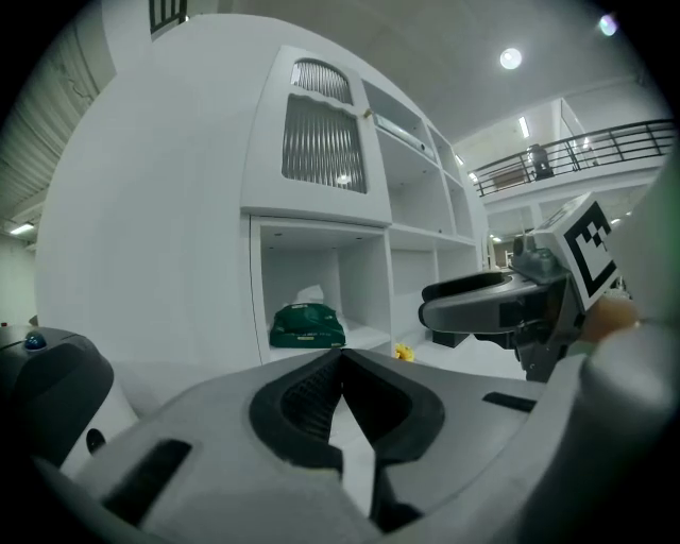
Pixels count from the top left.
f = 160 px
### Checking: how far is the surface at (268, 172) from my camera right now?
8.6 in

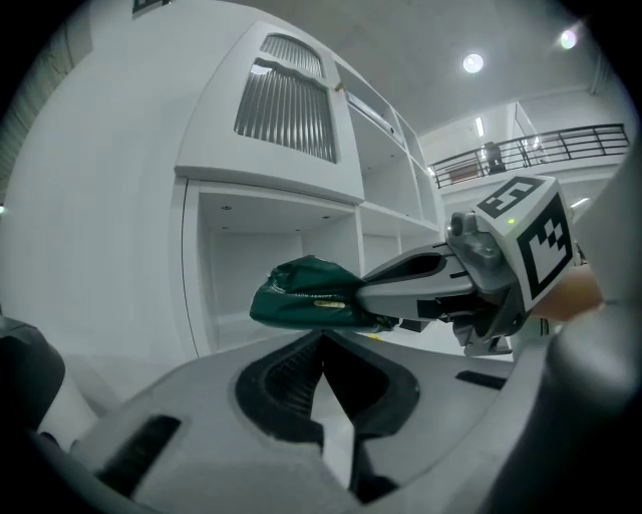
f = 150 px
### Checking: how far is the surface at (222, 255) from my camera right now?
13.5 in

